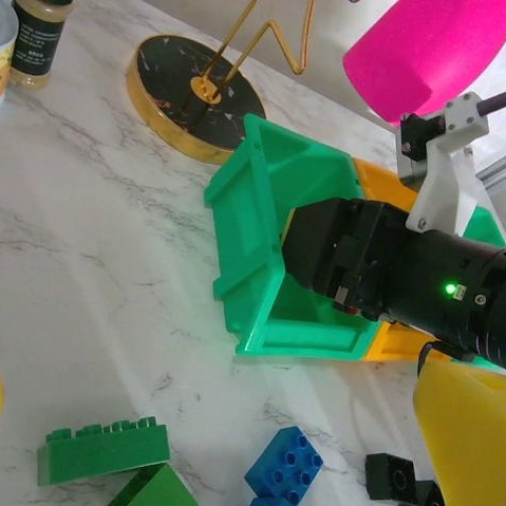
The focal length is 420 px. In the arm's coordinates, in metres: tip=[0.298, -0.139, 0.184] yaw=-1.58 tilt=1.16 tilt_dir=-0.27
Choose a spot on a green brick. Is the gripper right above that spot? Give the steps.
Green brick: at (122, 446)
Going straight down, the gripper lands at: (57, 448)
Error right in the picture ~ 0.033 m
Error up in the picture ~ 0.003 m
Picture right, in the arm's axes = (cos(yaw), sin(yaw)) = (cos(-1.58), sin(-1.58)) = (-0.009, -1.000)
Picture up, in the arm's axes = (-sin(yaw), cos(yaw)) = (1.000, -0.009)
Move = error right * picture right + error up * picture up = 0.033 * (-0.009, -1.000) + 0.003 * (1.000, -0.009) = (0.003, -0.033) m
New position = tip + move = (0.298, -0.139) + (0.003, -0.033) = (0.301, -0.172) m
Length of the move = sqrt(0.003**2 + (-0.033)**2) = 0.033 m
Lined up (within 0.02 m)? 0.033 >= 0.02, so no
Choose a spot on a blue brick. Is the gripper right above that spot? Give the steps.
Blue brick: at (287, 465)
Going straight down, the gripper lands at: (57, 448)
Error right in the picture ~ 0.149 m
Error up in the picture ~ 0.001 m
Picture right, in the arm's axes = (cos(yaw), sin(yaw)) = (cos(-1.58), sin(-1.58)) = (-0.009, -1.000)
Picture up, in the arm's axes = (-sin(yaw), cos(yaw)) = (1.000, -0.009)
Move = error right * picture right + error up * picture up = 0.149 * (-0.009, -1.000) + 0.001 * (1.000, -0.009) = (0.000, -0.149) m
New position = tip + move = (0.298, -0.139) + (0.000, -0.149) = (0.298, -0.288) m
Length of the move = sqrt(0.000**2 + (-0.149)**2) = 0.149 m
Lined up (within 0.02 m)? 0.149 >= 0.02, so no
